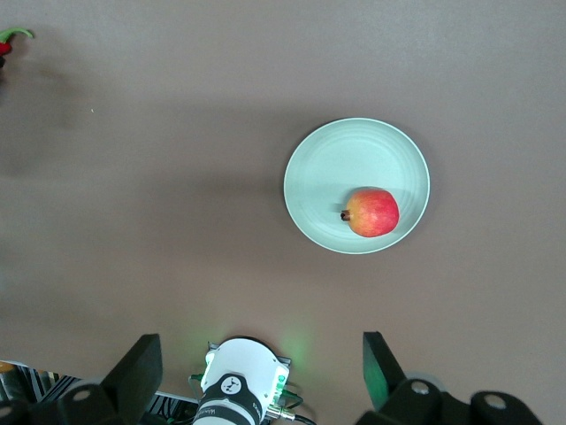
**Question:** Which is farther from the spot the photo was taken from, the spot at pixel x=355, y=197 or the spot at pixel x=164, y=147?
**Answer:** the spot at pixel x=164, y=147

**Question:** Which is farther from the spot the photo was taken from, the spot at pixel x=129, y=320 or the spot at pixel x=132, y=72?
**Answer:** the spot at pixel x=129, y=320

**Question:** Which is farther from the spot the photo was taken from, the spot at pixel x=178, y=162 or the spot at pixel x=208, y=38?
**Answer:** the spot at pixel x=178, y=162

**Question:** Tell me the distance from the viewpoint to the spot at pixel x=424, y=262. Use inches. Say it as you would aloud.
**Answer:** twenty-three inches

